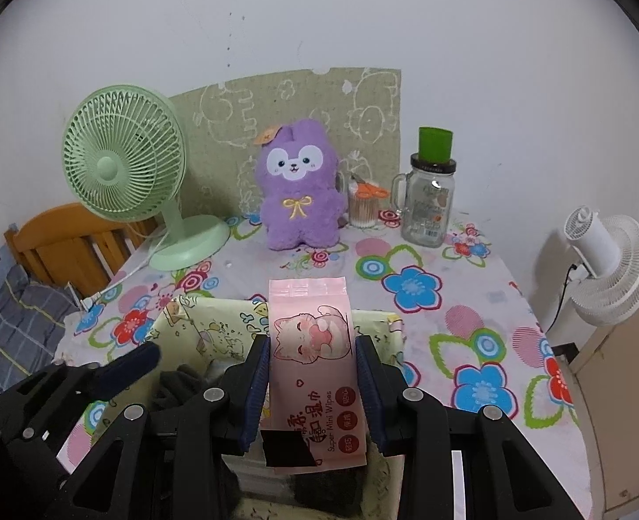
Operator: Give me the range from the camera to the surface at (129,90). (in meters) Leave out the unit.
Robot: 0.225
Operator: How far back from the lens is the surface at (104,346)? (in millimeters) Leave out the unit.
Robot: 285
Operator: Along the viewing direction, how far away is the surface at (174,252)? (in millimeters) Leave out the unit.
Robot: 425
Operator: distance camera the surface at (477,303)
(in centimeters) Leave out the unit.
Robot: 31.2
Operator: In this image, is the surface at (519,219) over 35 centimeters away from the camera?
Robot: Yes.
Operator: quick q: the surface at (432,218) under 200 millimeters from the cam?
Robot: No.
